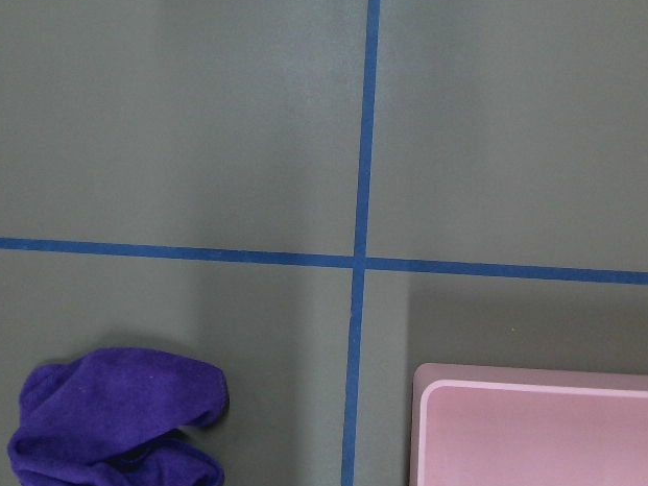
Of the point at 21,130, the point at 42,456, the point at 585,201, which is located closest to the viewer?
the point at 42,456

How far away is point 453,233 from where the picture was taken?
398 mm

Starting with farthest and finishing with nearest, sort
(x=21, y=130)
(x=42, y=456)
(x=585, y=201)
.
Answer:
(x=21, y=130), (x=585, y=201), (x=42, y=456)

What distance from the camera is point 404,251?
400mm

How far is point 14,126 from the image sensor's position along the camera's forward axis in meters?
0.43

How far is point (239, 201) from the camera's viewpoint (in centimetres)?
41.0

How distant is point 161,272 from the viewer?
41.2cm

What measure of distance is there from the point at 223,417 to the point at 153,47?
0.33 meters

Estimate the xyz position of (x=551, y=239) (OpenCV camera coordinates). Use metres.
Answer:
(0.185, -0.003, 0.393)

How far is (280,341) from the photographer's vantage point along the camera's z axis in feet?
1.32

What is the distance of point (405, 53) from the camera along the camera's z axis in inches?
16.07

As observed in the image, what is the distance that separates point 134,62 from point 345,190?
218mm

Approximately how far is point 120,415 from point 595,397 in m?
0.37

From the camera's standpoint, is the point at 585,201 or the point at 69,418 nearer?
the point at 69,418

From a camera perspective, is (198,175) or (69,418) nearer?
(69,418)

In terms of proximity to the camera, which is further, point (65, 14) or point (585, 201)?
point (65, 14)

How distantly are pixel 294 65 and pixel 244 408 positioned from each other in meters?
0.29

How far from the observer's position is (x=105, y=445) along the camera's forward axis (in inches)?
14.58

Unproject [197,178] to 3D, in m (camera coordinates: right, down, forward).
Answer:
(-0.108, -0.055, 0.413)

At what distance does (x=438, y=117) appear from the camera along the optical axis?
40.4 centimetres

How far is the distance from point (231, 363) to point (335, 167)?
0.614 feet

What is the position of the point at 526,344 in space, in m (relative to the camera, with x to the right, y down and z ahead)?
(0.163, 0.082, 0.390)

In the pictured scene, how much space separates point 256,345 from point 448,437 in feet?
0.56
